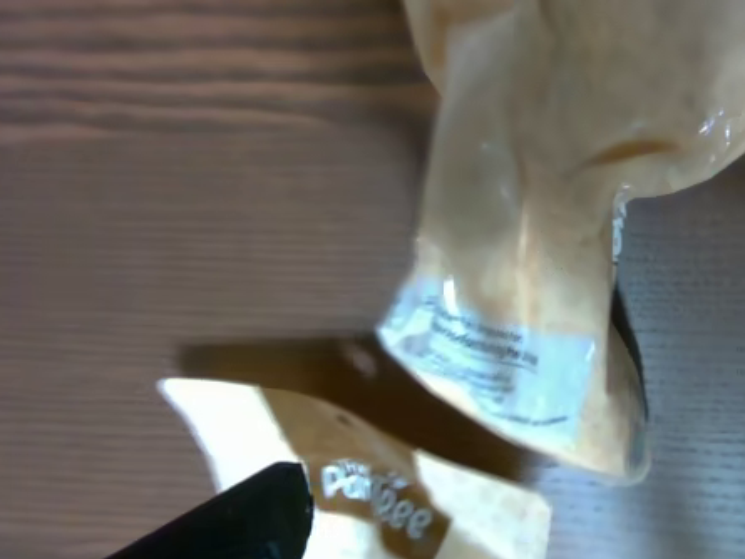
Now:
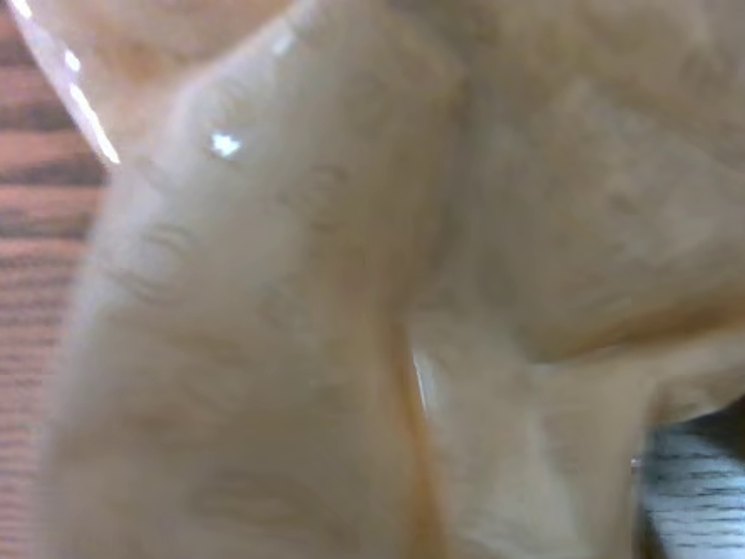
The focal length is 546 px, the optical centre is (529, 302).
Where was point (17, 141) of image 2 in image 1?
[273, 57]
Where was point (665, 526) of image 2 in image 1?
[626, 306]
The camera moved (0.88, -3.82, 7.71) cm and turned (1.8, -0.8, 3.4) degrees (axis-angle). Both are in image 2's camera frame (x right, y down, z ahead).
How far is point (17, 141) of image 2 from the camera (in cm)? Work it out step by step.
Match in image 1: (273, 57)
Lens distortion: small
Corrected for the turn = (273, 57) rotated by (-1.8, 0.8, -3.4) degrees = (272, 94)
Shift in x = 272 - 17 = 255 px
Pixels from centre = 272 - 529 = -257 px
Depth = (focal length · move right - pixels from centre · move ahead) / shift = (546 · 0.88 - (-257) · 7.71) / 255 = (480.48 - (-1981.47)) / 255 = 2461.95 / 255 = 9.7 cm
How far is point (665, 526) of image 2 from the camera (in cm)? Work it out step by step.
Match in image 1: (626, 306)
Lens distortion: small
Corrected for the turn = (626, 306) rotated by (-1.8, 0.8, -3.4) degrees = (635, 317)
Shift in y = 317 - 526 = -209 px
Pixels from centre = 317 - 302 = 15 px
Depth = (focal length · move down - pixels from centre · move ahead) / shift = (546 · (-3.82) - 15 · 7.71) / (-209) = (-2085.72 - 115.65) / (-209) = -2201.37 / (-209) = 10.5 cm
